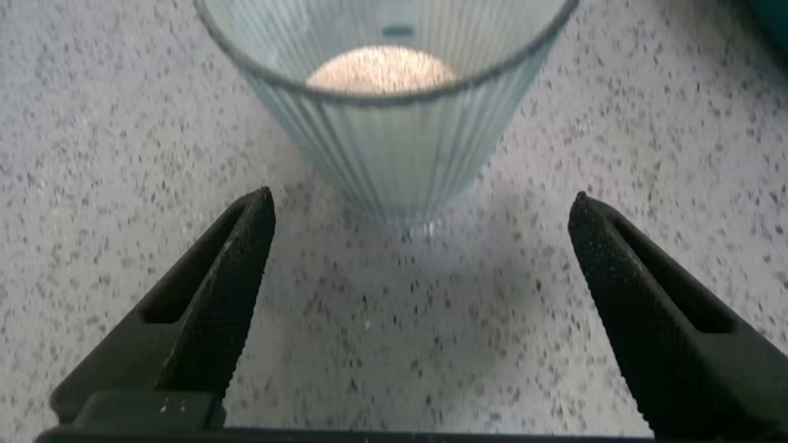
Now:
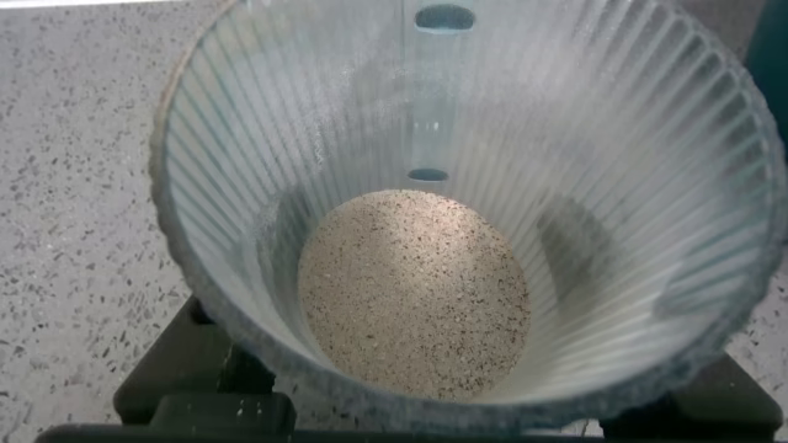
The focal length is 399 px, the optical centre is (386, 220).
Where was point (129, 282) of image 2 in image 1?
[159, 144]
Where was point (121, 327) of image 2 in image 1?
[160, 178]
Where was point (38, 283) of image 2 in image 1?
[84, 151]
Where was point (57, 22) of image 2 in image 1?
out of view
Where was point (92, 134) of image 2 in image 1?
[94, 20]
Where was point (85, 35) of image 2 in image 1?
out of view
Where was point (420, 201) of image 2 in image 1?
[394, 54]
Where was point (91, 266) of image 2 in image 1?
[124, 134]
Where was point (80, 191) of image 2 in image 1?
[97, 72]
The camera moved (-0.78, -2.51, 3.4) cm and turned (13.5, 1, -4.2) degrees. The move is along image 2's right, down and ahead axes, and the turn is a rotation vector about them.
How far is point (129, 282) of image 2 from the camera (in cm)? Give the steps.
In image 1: (159, 144)
Lens distortion: small
With the camera's turn undone = (159, 144) rotated by (-13.5, -1, 4.2) degrees = (157, 222)
Shift in y = 222 − 282 = -60 px
Pixels from centre = 222 − 220 = 2 px
Depth = (focal length × move down − pixels from centre × move ahead) ÷ shift = (399 × (-2.51) − 2 × 3.4) ÷ (-60) = (-1001.49 − 6.8) ÷ (-60) = -1008.29 ÷ (-60) = 16.8 cm
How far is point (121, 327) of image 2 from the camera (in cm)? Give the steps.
In image 1: (160, 178)
Lens distortion: small
With the camera's turn undone = (160, 178) rotated by (-13.5, -1, 4.2) degrees = (151, 256)
Shift in y = 256 − 327 = -71 px
Pixels from centre = 256 − 220 = 36 px
Depth = (focal length × move down − pixels from centre × move ahead) ÷ shift = (399 × (-2.51) − 36 × 3.4) ÷ (-71) = (-1001.49 − 122.4) ÷ (-71) = -1123.89 ÷ (-71) = 15.8 cm
